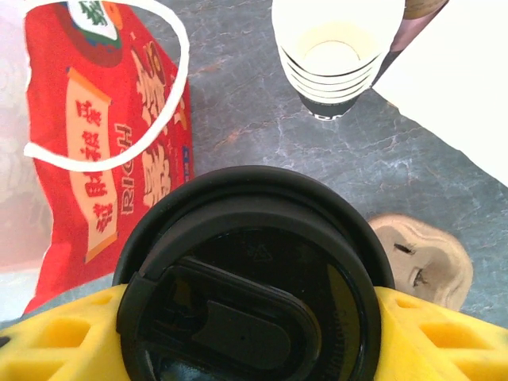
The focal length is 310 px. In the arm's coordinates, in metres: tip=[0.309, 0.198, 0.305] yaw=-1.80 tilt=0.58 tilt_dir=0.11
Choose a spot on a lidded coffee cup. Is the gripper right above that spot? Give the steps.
Lidded coffee cup: at (254, 238)
Going straight down, the gripper lands at: (258, 304)
Gap right in the image ≈ 0.003 m
Gap up in the image ≈ 0.020 m
Image right, in the arm's axes = (cos(yaw), sin(yaw)) = (cos(-1.80), sin(-1.80)) = (-0.227, -0.974)
Image up, in the arm's axes = (-sin(yaw), cos(yaw)) = (0.974, -0.227)
Move = gap right · image right + gap up · image up = 0.003 · (-0.227, -0.974) + 0.020 · (0.974, -0.227) = (0.019, -0.007) m
New position = tip + move = (0.309, 0.198) + (0.019, -0.007) = (0.328, 0.191) m
Distance to move = √(0.019² + (-0.007)²) = 0.02025 m
Lined up (within 0.02 m)? 0.02025 ≥ 0.02, so no
